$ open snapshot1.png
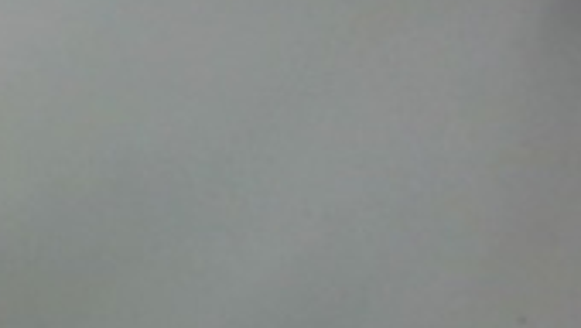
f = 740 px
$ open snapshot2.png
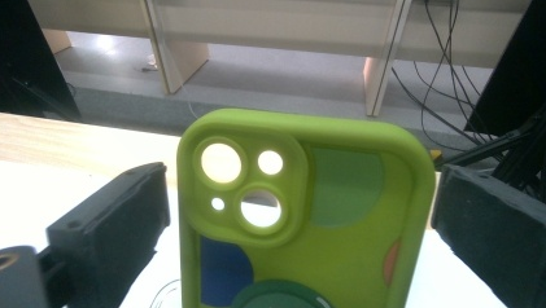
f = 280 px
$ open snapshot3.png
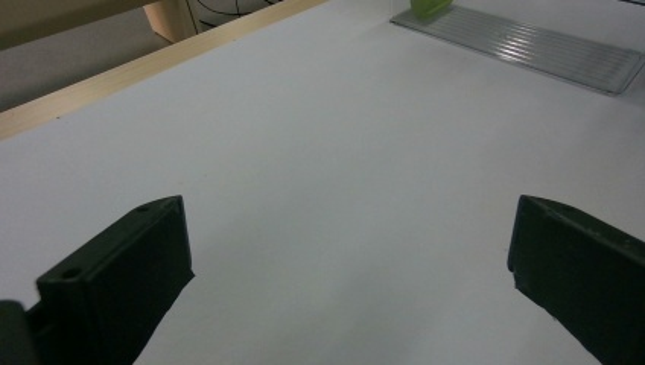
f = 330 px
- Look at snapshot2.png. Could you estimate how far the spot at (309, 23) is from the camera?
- It's 1.295 metres away.
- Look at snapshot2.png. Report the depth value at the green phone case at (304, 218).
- Its depth is about 0.088 metres.
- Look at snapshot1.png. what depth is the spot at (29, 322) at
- I'd estimate 0.205 metres.
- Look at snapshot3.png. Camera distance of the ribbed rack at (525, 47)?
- 0.357 metres.
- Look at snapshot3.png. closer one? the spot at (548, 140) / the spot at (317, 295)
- The spot at (317, 295) sits closer.
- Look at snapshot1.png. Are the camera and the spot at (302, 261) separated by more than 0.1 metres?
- Yes.
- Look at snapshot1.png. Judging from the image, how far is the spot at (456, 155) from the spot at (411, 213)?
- I'd say 0.031 metres.
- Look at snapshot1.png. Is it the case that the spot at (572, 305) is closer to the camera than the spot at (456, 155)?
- Yes.
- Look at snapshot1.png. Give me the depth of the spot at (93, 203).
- Estimated at 0.233 metres.
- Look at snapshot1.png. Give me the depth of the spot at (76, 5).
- It's roughly 0.297 metres from the lens.
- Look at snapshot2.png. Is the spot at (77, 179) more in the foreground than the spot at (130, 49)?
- Yes.
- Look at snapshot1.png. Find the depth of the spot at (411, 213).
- About 0.240 metres.
